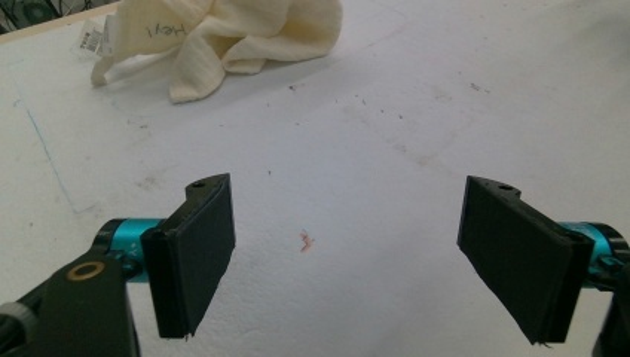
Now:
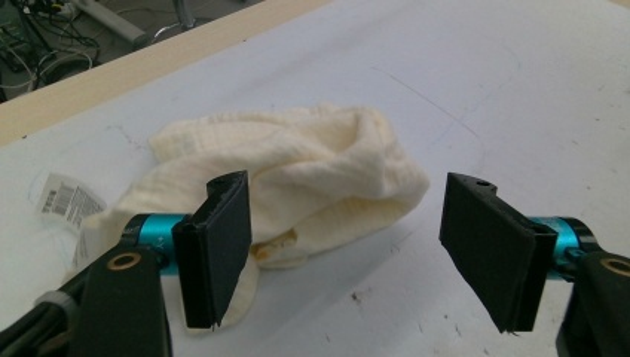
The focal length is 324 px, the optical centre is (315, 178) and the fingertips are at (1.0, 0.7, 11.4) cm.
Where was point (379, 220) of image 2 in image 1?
[313, 49]
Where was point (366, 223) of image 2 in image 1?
[304, 48]
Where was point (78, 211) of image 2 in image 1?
[103, 50]
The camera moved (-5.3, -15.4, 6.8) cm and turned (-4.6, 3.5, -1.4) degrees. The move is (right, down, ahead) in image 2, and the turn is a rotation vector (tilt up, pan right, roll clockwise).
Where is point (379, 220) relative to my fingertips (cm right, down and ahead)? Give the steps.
Same point in image 1: (313, 49)
Lens distortion: small
Corrected for the turn = (313, 49) rotated by (4.6, -3.5, 1.4) degrees = (296, 17)
Disparity in y = 17 - 220 = -203 px
Pixels from centre = 17 - 178 = -161 px
Depth = (focal length · move down - pixels from centre · move ahead) / disparity = (324 · (-15.4) - (-161) · 6.8) / (-203) = (-4989.6 - (-1094.8)) / (-203) = -3894.8 / (-203) = 19.2 cm
Right of the camera = (x - centre x) · depth / focal length = (379 - 315) · 19.2 / 324 = 3.8 cm
Down from the camera = (y - centre y) · depth / focal length = (220 - 178) · 19.2 / 324 = 2.5 cm
From the fingertips = (right, down, depth) - fingertips = (3.8, 2.5, 19.2) - (1.0, 0.7, 11.4) = (2.8, 1.8, 7.8) cm
Between the fingers? no
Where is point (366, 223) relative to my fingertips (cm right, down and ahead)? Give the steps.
Same point in image 1: (304, 48)
Lens distortion: small
Corrected for the turn = (304, 48) rotated by (4.6, -3.5, 1.4) degrees = (287, 16)
Disparity in y = 16 - 223 = -207 px
Pixels from centre = 16 - 178 = -162 px
Depth = (focal length · move down - pixels from centre · move ahead) / disparity = (324 · (-15.4) - (-162) · 6.8) / (-207) = (-4989.6 - (-1101.6)) / (-207) = -3888 / (-207) = 18.8 cm
Right of the camera = (x - centre x) · depth / focal length = (366 - 315) · 18.8 / 324 = 3.0 cm
Down from the camera = (y - centre y) · depth / focal length = (223 - 178) · 18.8 / 324 = 2.6 cm
From the fingertips = (right, down, depth) - fingertips = (3.0, 2.6, 18.8) - (1.0, 0.7, 11.4) = (2.0, 1.9, 7.4) cm
Between the fingers? no
